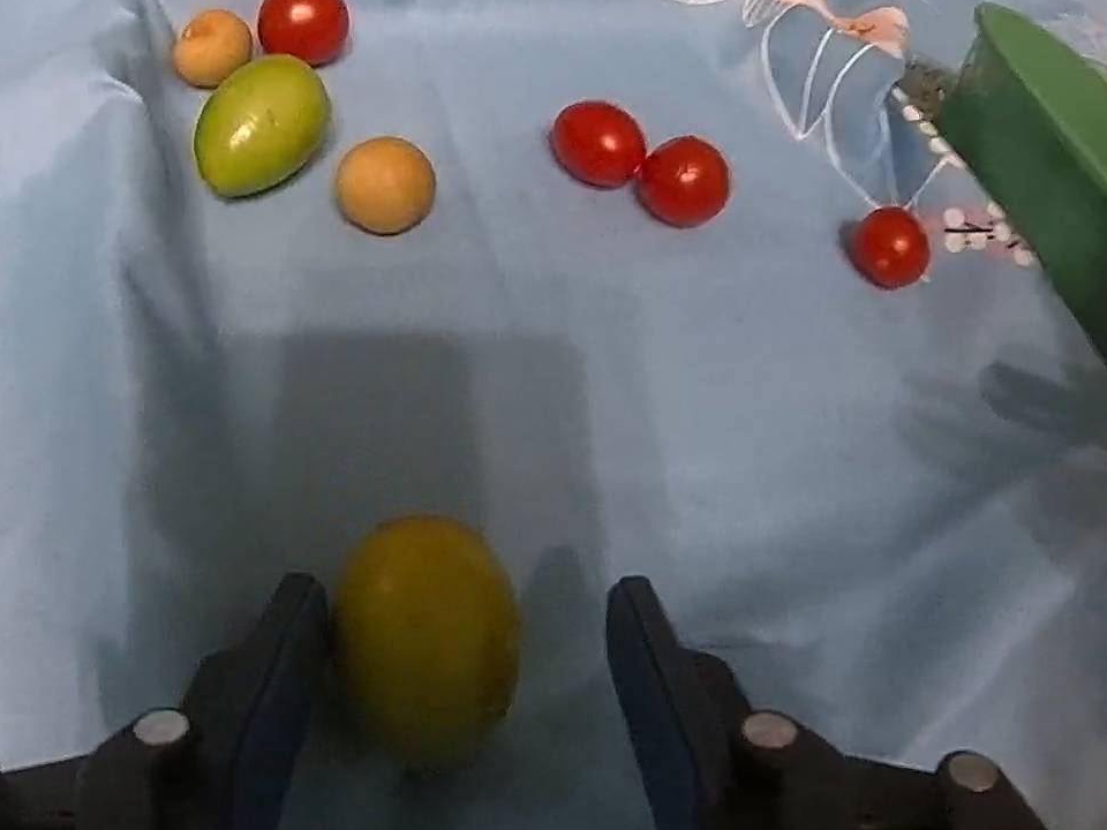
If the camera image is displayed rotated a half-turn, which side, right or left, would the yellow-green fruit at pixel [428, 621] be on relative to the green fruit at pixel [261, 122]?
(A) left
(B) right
(A) left
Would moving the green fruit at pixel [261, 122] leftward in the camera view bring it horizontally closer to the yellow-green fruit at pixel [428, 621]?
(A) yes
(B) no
(B) no
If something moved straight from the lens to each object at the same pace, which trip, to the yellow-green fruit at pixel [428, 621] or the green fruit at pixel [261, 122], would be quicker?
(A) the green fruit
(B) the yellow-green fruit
(B) the yellow-green fruit
